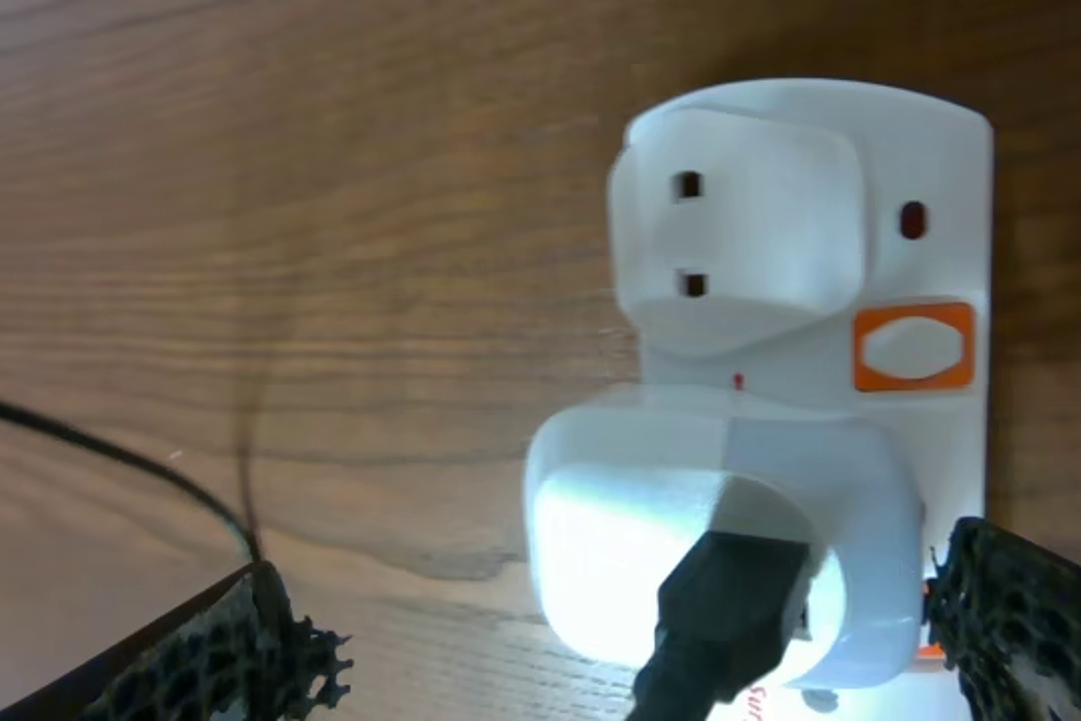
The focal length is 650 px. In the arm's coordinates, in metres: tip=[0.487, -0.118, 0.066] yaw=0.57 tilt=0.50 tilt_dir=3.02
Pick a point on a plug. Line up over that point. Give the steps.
Plug: at (733, 589)
Going straight down, the gripper lands at: (642, 538)
Error right in the picture ≈ 0.020 m
Error up in the picture ≈ 0.005 m (measured in the arm's xy plane; from this camera angle, the point appears below the landing spot)
Picture right, in the arm's axes = (cos(yaw), sin(yaw)) = (cos(0.57), sin(0.57)) = (0.842, 0.540)
Picture up, in the arm's axes = (-sin(yaw), cos(yaw)) = (-0.540, 0.842)
Move = error right * picture right + error up * picture up = 0.020 * (0.842, 0.540) + 0.005 * (-0.540, 0.842) = (0.014, 0.015) m
Goal = tip + move = (0.487, -0.118) + (0.014, 0.015) = (0.501, -0.103) m
Length of the move = sqrt(0.014^2 + 0.015^2) = 0.021 m
Lined up to begin with (within 0.02 m)? 0.021 >= 0.02, so no
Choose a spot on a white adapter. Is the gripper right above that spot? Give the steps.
White adapter: at (801, 187)
Going straight down, the gripper lands at: (642, 538)
Error right in the picture ≈ 0.022 m
Error up in the picture ≈ 0.063 m
Picture right, in the arm's axes = (cos(yaw), sin(yaw)) = (cos(0.57), sin(0.57)) = (0.842, 0.540)
Picture up, in the arm's axes = (-sin(yaw), cos(yaw)) = (-0.540, 0.842)
Move = error right * picture right + error up * picture up = 0.022 * (0.842, 0.540) + 0.063 * (-0.540, 0.842) = (-0.015, 0.065) m
Goal = tip + move = (0.487, -0.118) + (-0.015, 0.065) = (0.472, -0.053) m
Length of the move = sqrt((-0.015)^2 + 0.065^2) = 0.067 m
Lined up (within 0.02 m)? 0.067 >= 0.02, so no
